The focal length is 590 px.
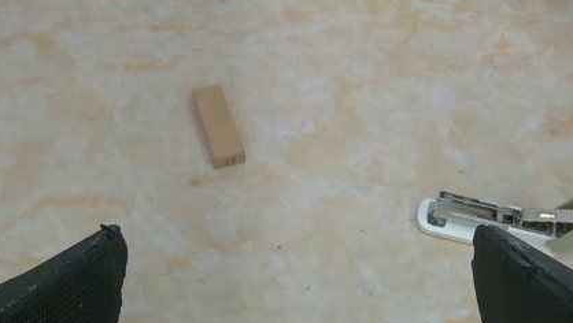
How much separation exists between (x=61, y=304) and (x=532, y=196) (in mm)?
435

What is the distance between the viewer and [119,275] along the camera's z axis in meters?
0.14

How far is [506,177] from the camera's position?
0.48 m

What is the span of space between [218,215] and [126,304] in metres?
0.09

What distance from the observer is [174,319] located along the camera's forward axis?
15.79 inches

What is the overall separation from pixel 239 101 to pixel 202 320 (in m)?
0.20

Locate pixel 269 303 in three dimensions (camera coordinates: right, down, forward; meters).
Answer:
(-0.012, 0.098, 0.410)

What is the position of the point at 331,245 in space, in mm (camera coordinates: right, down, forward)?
(33, 62, 438)

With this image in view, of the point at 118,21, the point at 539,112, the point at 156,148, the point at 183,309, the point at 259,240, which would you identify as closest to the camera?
the point at 183,309

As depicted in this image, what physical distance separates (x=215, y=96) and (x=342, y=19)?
163 millimetres

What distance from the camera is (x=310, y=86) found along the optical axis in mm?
529

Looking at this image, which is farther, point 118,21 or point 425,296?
point 118,21

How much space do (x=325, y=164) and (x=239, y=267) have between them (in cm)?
11.2

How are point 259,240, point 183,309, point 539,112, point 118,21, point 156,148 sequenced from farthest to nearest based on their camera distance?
point 118,21
point 539,112
point 156,148
point 259,240
point 183,309

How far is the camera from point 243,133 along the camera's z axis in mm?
495

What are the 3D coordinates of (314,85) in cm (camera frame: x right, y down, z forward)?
(2.5, -6.8, 53.0)

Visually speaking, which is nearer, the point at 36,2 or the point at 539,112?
the point at 539,112

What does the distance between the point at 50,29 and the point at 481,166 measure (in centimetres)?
40.9

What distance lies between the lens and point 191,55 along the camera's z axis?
0.55 m

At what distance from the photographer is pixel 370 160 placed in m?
0.48

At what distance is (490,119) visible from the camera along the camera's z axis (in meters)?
0.52

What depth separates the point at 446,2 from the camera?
60.5 cm
